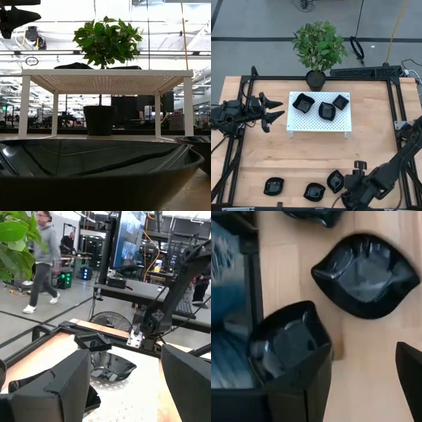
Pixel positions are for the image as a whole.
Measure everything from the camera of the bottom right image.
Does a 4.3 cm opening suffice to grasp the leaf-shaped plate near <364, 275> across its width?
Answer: Nope.
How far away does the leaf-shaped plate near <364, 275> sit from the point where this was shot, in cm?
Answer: That's 18.8 cm.
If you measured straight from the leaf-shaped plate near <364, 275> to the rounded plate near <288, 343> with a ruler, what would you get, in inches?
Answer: ~4.1 in
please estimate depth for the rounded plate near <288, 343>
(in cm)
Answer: 19.6 cm, roughly.
